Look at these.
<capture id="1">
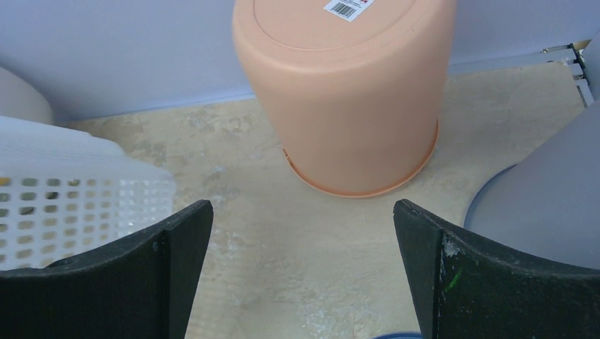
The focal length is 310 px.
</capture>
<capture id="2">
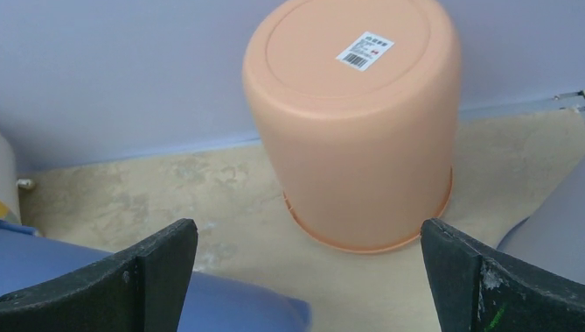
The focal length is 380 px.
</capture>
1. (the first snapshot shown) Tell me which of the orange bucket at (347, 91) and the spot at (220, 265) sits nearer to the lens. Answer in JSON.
{"answer": "orange bucket at (347, 91)"}
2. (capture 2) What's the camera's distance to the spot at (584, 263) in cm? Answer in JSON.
{"answer_cm": 24.5}
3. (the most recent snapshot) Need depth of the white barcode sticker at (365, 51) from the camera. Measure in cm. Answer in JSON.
{"answer_cm": 33.1}
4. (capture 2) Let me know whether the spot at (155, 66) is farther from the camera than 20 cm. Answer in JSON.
{"answer": true}
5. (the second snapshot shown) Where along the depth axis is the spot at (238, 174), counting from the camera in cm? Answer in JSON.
{"answer_cm": 60.6}
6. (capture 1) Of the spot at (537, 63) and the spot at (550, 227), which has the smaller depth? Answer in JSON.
{"answer": "spot at (550, 227)"}
